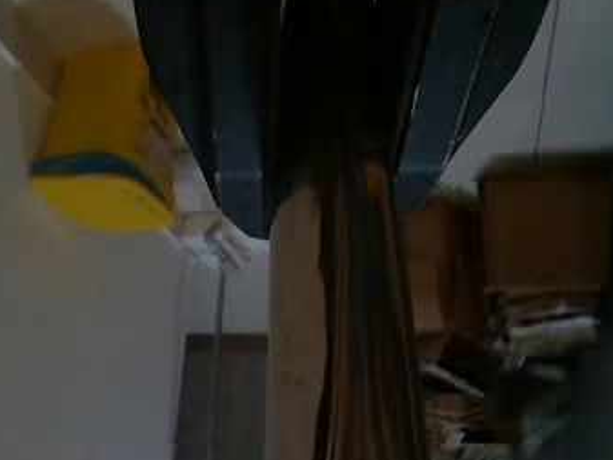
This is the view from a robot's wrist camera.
(1) What's the range from the camera to the spot at (455,86)? (in m) Answer in JSON.
Solution: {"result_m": 0.077}
(2) depth of the spot at (146,200) relative to the spot at (417,140), how much more
(in m) Answer in JSON.
Solution: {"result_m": 1.005}
(3) What's the distance from my viewpoint to the spot at (461,33)? (in m) Answer in JSON.
Solution: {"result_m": 0.073}
(4) How far does the camera sit from the spot at (131,130)? (in m) Answer in JSON.
Solution: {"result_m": 1.067}
(5) What's the z-distance of the spot at (453,91) from the camera? (in m) Answer in JSON.
Solution: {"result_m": 0.077}
(6) What's the depth to the spot at (444,70)? (in m) Answer in JSON.
Solution: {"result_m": 0.075}
